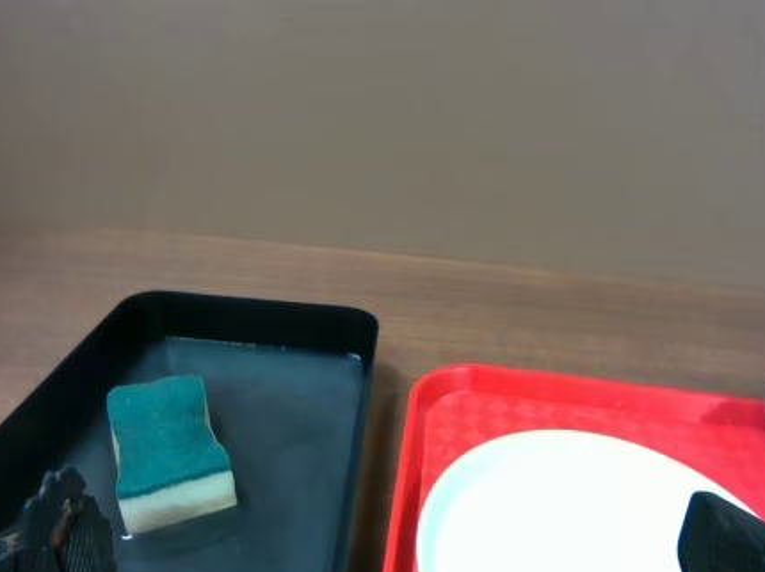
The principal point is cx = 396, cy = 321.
Query: Please provide the camera-relative position of the sponge as an (x, y, z) triple in cm, using the convention x right, y down, z forward.
Result: [-11.2, 7.1, 29.0]
